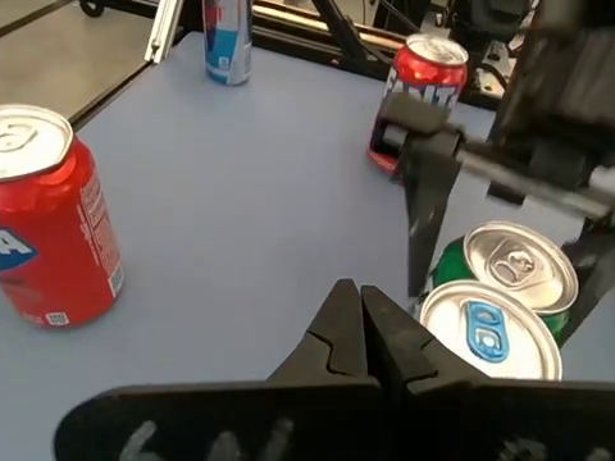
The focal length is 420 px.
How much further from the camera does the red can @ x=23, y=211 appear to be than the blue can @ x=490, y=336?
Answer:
approx. 1.7 inches
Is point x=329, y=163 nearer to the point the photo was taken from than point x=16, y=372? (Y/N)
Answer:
N
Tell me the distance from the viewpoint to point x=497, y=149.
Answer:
approx. 8.8 inches
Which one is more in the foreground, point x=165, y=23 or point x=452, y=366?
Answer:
point x=452, y=366
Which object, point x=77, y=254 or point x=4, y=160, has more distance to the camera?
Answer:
point x=77, y=254
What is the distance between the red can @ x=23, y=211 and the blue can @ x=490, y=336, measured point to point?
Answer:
approx. 7.9 inches
